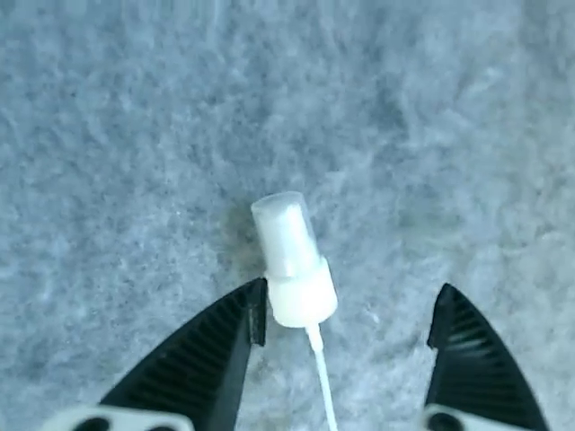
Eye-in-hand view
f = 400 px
Operator: How far does the camera sit from point (174, 185)?
Options: 8.3 inches | 5.3 inches
Robot: 5.3 inches
Operator: Checking: how far is point (181, 358) from my camera right now?
Options: 1.0 inches | 3.6 inches | 0.6 inches | 2.0 inches
Robot: 3.6 inches
Operator: Quick one: depth of point (66, 261)?
Options: 16.0 inches | 5.1 inches | 9.1 inches
Robot: 5.1 inches
Operator: Point (394, 159): more than 4 inches from the lens or not?
Options: No | Yes
Robot: Yes
Operator: what depth is point (130, 247) at
Options: 5.3 inches | 9.6 inches
Robot: 5.3 inches
Operator: what is distance of point (188, 260) to the camera
Options: 12.9 inches | 19.6 inches | 8.5 inches | 5.6 inches
Robot: 5.6 inches
Operator: please estimate depth for point (437, 51)
Options: 5.7 inches | 4.1 inches
Robot: 5.7 inches
